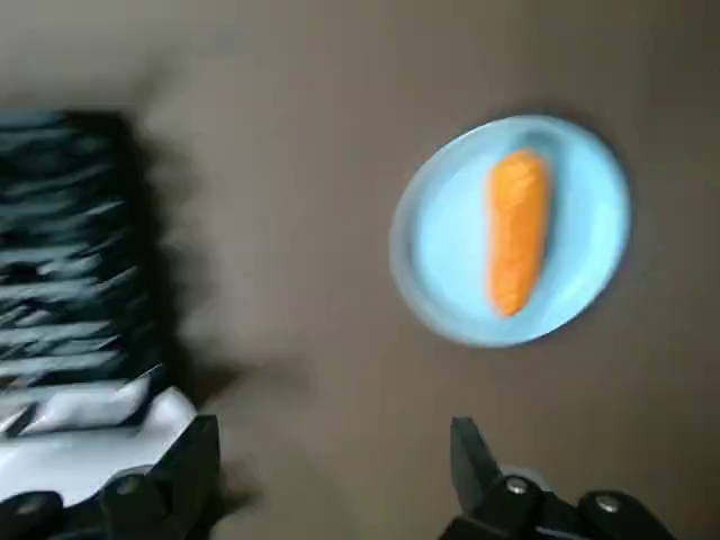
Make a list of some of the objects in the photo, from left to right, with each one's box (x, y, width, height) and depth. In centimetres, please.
1. light blue plate: [390, 116, 240, 230]; 35.6 cm
2. orange carrot: [488, 150, 63, 166]; 30.6 cm

